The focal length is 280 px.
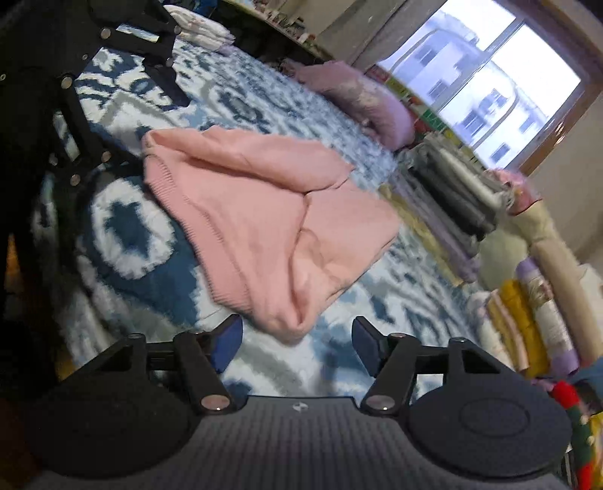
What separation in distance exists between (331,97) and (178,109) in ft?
4.162

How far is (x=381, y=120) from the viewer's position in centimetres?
125.8

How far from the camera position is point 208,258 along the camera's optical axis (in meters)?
0.166

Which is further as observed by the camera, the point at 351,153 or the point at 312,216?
the point at 351,153

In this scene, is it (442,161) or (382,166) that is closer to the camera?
(442,161)

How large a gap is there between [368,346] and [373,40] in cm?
217.1

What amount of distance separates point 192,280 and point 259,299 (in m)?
0.041

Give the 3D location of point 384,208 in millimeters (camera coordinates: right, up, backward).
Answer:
(129, 70, -408)

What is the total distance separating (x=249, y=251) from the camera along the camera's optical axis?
0.601ft

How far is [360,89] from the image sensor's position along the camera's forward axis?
48.81 inches

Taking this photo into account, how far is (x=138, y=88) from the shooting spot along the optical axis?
236 millimetres

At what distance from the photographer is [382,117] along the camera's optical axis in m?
1.251

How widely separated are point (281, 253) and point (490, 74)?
7.068ft

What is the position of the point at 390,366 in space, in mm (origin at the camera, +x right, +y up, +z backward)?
(26, -31, -72)

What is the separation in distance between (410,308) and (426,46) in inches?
81.06

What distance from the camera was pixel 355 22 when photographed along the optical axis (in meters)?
1.498

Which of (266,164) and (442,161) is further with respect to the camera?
(442,161)

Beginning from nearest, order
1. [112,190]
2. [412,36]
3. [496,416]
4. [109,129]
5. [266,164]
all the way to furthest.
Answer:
[496,416] → [112,190] → [109,129] → [266,164] → [412,36]

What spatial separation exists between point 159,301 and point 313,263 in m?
0.118

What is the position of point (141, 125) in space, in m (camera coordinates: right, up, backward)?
(-0.144, 0.119, -0.208)

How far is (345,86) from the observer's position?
1249 mm

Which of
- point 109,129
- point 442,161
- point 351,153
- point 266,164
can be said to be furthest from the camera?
point 351,153

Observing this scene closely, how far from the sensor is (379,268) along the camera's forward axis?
311mm
